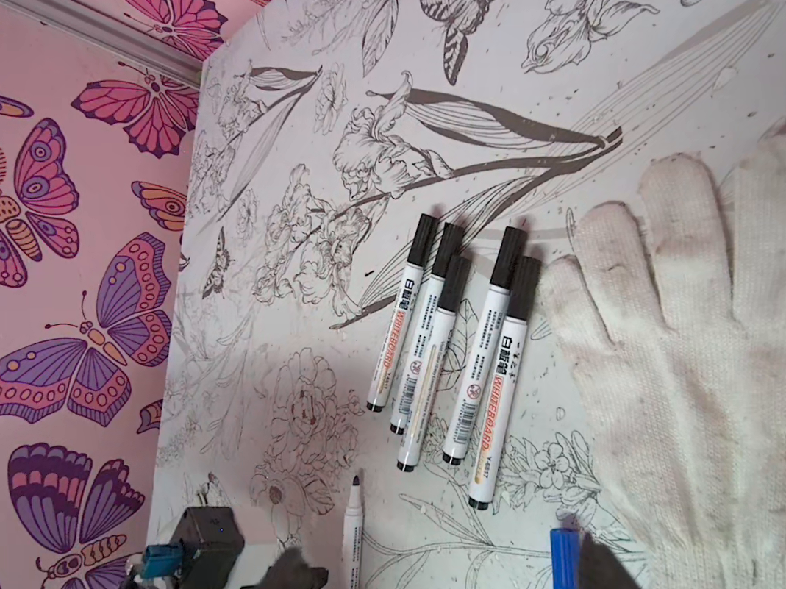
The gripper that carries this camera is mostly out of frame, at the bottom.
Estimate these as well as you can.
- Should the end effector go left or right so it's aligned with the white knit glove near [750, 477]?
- The answer is right.
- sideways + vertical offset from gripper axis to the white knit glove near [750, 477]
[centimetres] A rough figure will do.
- The sideways and vertical offset from the gripper's axis to the white knit glove near [750, 477] is 12 centimetres right and 6 centimetres down.
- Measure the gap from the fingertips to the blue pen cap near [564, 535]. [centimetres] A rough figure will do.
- Around 18 centimetres to the blue pen cap near [564, 535].
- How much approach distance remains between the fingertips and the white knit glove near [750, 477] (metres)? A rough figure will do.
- Looks like 0.09 metres.
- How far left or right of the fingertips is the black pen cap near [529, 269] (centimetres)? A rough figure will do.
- I'd say 5 centimetres right.
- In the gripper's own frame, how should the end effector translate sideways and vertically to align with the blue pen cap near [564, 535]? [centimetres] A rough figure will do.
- The in-plane displacement from the gripper axis to the blue pen cap near [564, 535] amounts to 6 centimetres right and 12 centimetres down.
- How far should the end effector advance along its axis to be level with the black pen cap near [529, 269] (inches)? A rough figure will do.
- The black pen cap near [529, 269] is 8 inches ahead.
